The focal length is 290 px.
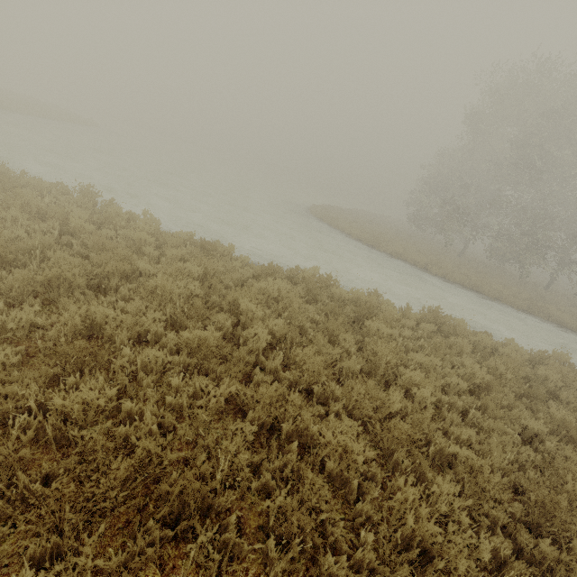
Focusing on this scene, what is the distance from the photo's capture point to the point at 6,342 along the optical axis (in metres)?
4.02

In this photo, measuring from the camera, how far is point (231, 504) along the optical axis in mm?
3092

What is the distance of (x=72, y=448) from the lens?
310cm

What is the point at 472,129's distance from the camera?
25.4 m

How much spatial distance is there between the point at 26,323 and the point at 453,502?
6.14 meters

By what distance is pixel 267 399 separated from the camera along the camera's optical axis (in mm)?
3891

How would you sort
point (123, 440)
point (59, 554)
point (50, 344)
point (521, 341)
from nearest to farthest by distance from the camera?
1. point (59, 554)
2. point (123, 440)
3. point (50, 344)
4. point (521, 341)

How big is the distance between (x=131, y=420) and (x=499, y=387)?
23.4 ft

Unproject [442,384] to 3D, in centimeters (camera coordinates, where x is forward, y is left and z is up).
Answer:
(634, -338, -211)

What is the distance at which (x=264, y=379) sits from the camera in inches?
183

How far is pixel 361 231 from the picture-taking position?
22203mm

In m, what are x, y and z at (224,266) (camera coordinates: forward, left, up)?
(8.20, 1.81, 0.63)

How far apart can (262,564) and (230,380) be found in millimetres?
2064

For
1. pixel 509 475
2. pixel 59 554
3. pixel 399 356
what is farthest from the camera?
pixel 399 356

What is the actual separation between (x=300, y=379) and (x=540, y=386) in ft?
23.1

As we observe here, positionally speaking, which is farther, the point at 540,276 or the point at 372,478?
the point at 540,276

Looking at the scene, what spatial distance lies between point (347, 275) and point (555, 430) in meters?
8.28

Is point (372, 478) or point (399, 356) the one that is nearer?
point (372, 478)

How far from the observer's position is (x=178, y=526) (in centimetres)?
255

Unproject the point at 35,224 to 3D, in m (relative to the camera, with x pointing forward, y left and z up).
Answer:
(6.55, 5.74, 1.46)

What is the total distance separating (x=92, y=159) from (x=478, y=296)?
25.4m

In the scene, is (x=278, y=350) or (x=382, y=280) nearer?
(x=278, y=350)

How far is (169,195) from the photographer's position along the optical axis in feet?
54.2
